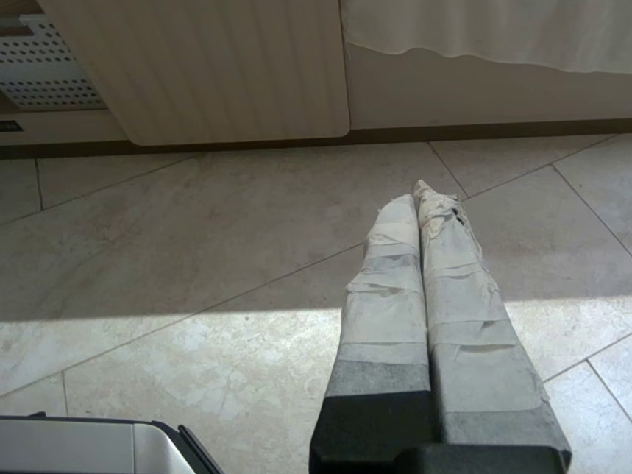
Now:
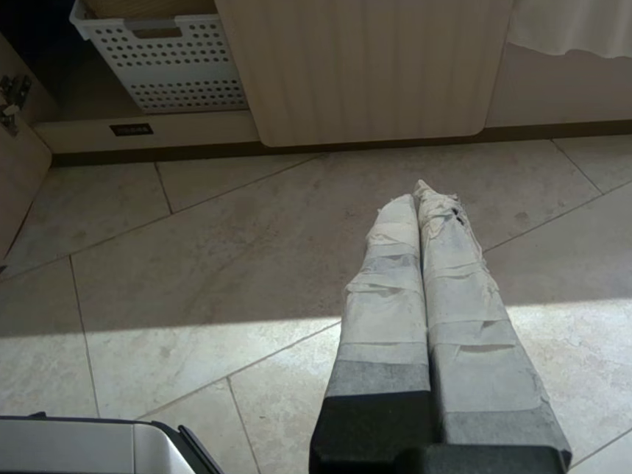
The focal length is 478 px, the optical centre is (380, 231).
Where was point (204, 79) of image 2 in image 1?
[71, 77]
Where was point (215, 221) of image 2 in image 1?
[82, 218]
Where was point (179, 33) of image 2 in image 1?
[30, 32]
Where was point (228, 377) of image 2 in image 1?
[63, 372]
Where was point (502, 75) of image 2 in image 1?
[355, 77]
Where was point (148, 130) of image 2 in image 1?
[17, 127]
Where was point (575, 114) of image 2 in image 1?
[443, 117]
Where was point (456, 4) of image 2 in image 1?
[281, 6]
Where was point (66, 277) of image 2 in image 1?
out of view
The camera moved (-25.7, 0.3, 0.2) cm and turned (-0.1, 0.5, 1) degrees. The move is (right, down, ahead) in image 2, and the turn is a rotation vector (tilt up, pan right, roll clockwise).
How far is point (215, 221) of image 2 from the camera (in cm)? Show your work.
Same point in image 1: (82, 218)
Lens distortion: small
With the camera's turn undone = (82, 218) rotated by (0.1, -0.5, -1) degrees = (76, 222)
Disparity in x = 76 - 215 = -139 px
Pixels from centre = 76 - 380 = -304 px
Depth = (focal length * move right - pixels from centre * move ahead) / disparity = (478 * (-25.7) - (-304) * 0.2) / (-139) = (-12284.6 - (-60.8)) / (-139) = -12223.8 / (-139) = 87.9 cm
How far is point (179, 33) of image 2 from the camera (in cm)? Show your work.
Same point in image 1: (30, 32)
Lens distortion: small
With the camera's turn undone = (30, 32) rotated by (0.1, -0.5, -1) degrees = (20, 36)
Disparity in x = 20 - 179 = -159 px
Pixels from centre = 20 - 380 = -360 px
Depth = (focal length * move right - pixels from centre * move ahead) / disparity = (478 * (-25.7) - (-360) * 0.2) / (-159) = (-12284.6 - (-72)) / (-159) = -12212.6 / (-159) = 76.8 cm
